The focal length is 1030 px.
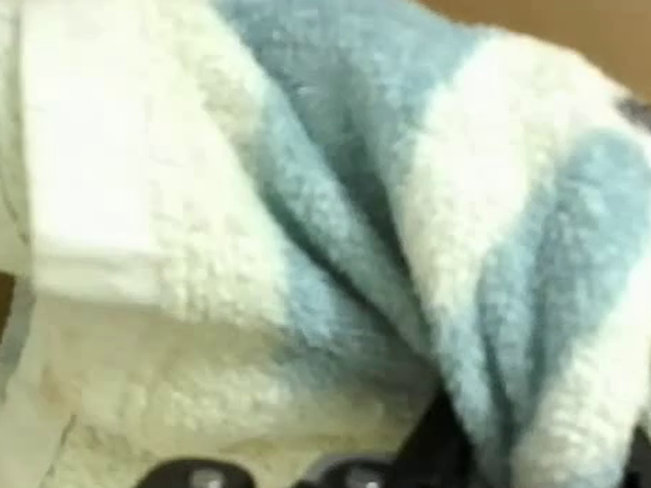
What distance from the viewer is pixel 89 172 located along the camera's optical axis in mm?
150

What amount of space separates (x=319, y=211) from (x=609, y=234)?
0.133 ft

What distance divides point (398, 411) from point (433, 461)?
23 millimetres

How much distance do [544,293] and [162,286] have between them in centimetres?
5.4

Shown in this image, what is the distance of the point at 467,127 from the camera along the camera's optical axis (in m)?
0.148

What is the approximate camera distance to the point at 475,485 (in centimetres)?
14.3

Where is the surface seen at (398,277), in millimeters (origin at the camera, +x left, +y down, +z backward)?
(-11, 5, -149)

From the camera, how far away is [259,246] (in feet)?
0.497

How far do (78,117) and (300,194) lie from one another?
1.34 inches

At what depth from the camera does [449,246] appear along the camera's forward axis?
0.462 feet

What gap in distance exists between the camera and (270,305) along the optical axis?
0.150 m

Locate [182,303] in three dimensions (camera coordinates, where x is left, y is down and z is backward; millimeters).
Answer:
(21, 9, -149)

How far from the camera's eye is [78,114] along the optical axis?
0.152 m

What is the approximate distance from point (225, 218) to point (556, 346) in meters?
0.051

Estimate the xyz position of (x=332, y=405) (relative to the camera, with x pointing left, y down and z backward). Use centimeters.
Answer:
(-0.1, 2.5, -15.7)

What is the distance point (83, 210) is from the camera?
5.85 inches

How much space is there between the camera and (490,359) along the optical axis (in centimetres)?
14.1
